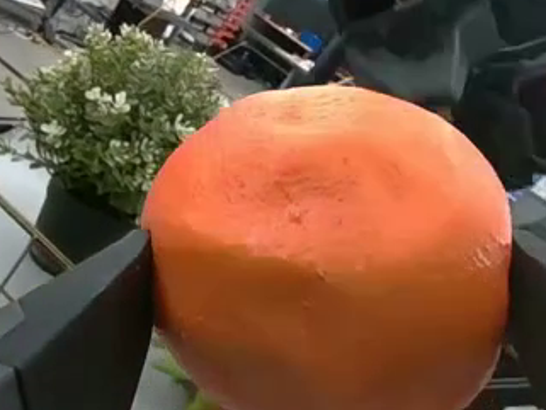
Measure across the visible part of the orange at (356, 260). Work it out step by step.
Real span ≈ 6.1 cm
Edge pixels: (155, 292), (510, 237)
Apparent span = √((510 - 155)² + (292 - 237)²) = 359 px
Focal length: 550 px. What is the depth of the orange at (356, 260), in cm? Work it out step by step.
Distance from the camera = focal length × real span / apparent span = 550 × 6.1 / 359 = 9.3 cm
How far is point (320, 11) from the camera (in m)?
5.223
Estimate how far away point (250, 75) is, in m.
5.439
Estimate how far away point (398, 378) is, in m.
0.087
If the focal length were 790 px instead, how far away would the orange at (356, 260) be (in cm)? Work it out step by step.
Distance from the camera = focal length × real span / apparent span = 790 × 6.1 / 359 = 13.4 cm
